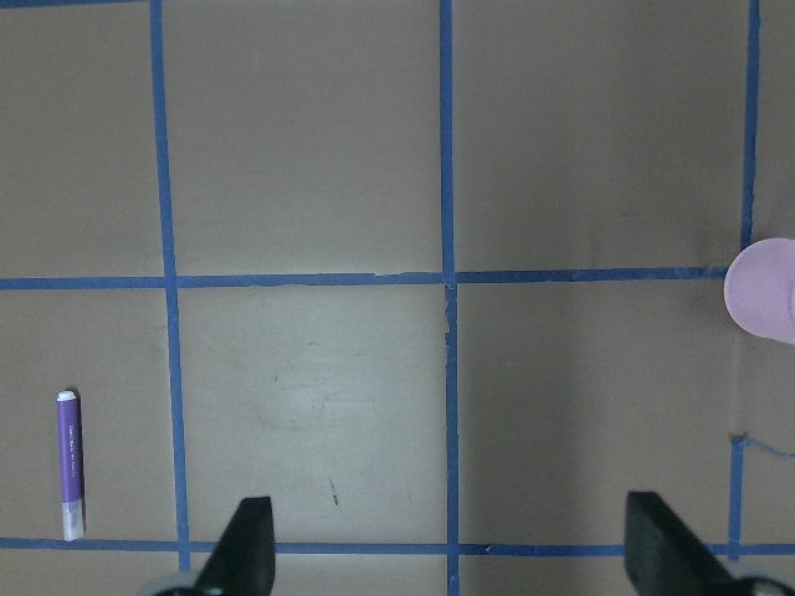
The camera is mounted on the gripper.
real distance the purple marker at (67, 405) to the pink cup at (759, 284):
58.3 cm
